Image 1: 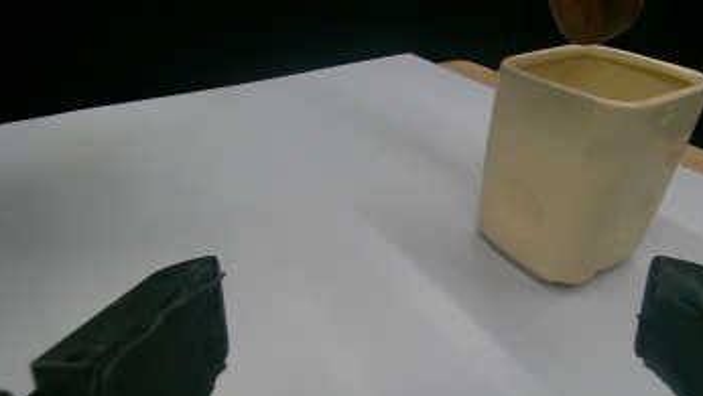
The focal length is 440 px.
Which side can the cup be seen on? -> Right
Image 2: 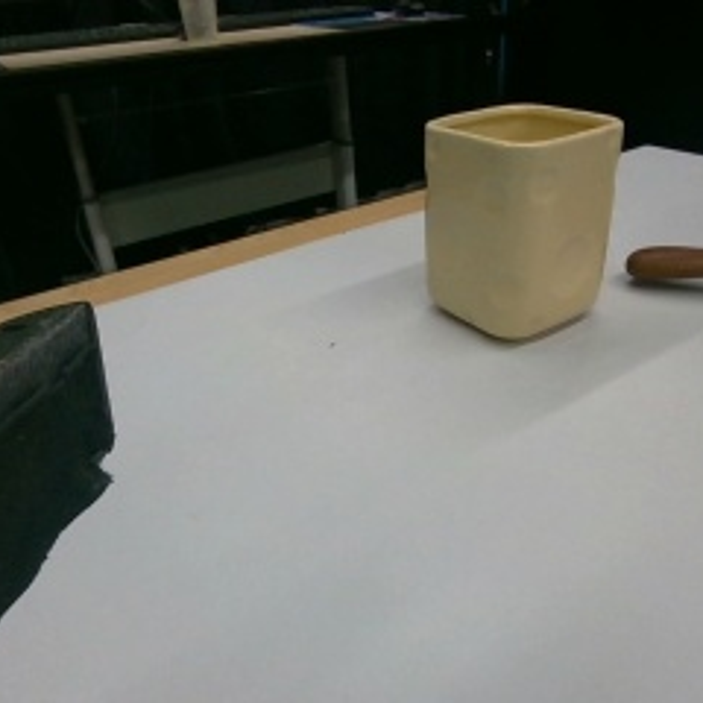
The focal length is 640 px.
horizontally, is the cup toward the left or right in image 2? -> Right
